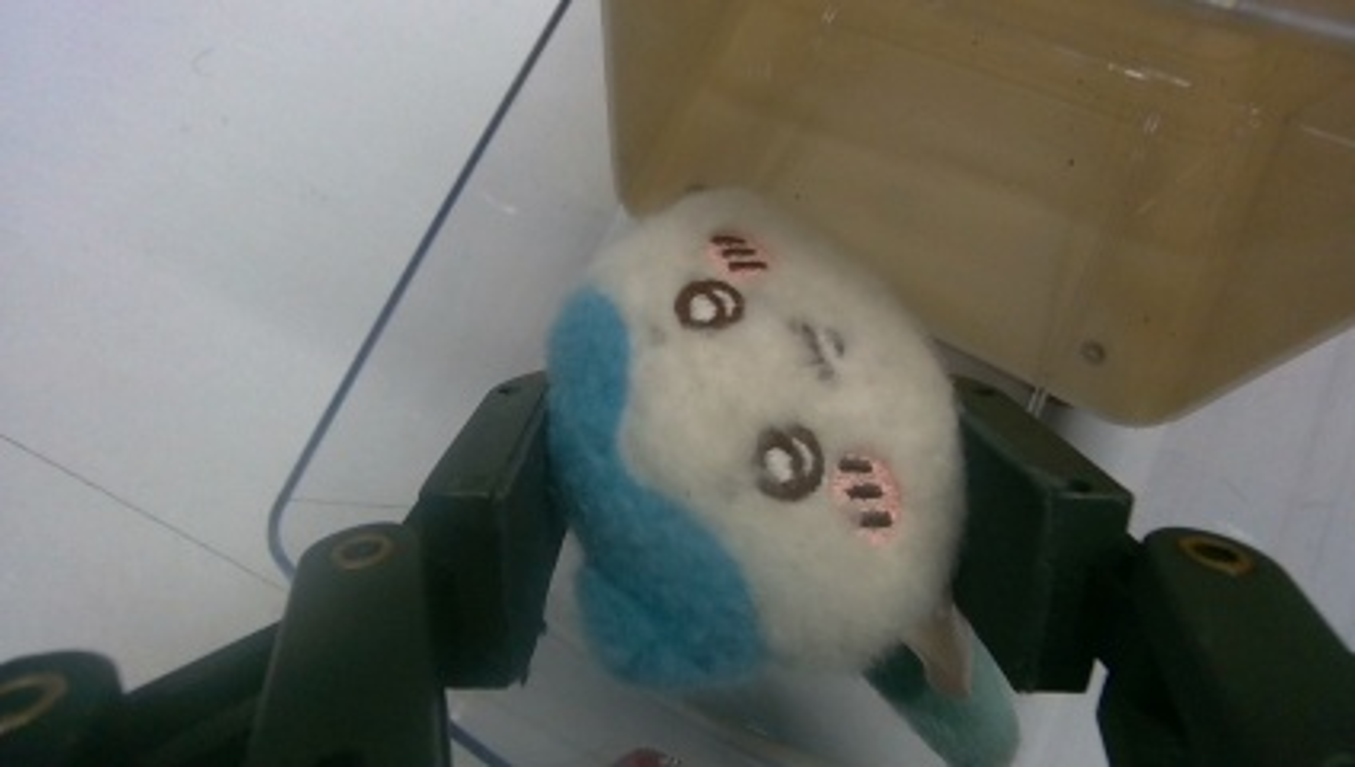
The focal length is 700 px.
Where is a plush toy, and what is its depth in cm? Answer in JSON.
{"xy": [755, 439], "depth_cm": 6.4}
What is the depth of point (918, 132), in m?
0.171
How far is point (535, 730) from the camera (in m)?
0.133
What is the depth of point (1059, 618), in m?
0.068
